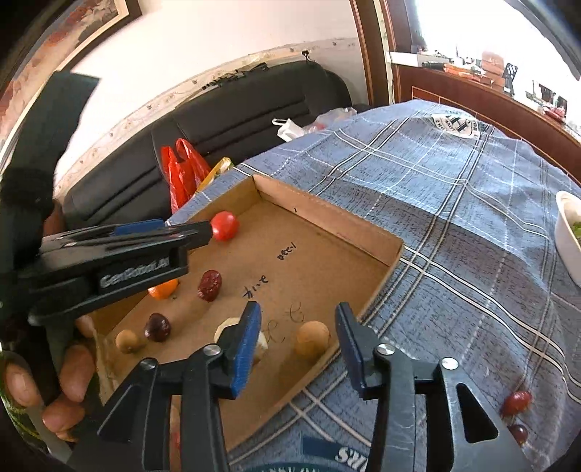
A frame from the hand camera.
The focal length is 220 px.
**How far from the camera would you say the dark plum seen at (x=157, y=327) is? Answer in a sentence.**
The dark plum seen at (x=157, y=327) sits 17.1cm from the camera.

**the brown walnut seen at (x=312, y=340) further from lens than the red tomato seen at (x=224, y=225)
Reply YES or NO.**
NO

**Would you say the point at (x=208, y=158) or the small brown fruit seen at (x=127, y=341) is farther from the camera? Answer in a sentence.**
Comparing how far the point at (x=208, y=158) and the small brown fruit seen at (x=127, y=341) are from the camera, the farther is the point at (x=208, y=158).

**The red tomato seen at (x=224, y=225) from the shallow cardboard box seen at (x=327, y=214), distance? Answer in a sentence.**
Going straight from the red tomato seen at (x=224, y=225) to the shallow cardboard box seen at (x=327, y=214) covers 11.0cm.

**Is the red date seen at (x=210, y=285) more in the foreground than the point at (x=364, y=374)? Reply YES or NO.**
NO

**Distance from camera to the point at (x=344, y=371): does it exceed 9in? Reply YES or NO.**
NO

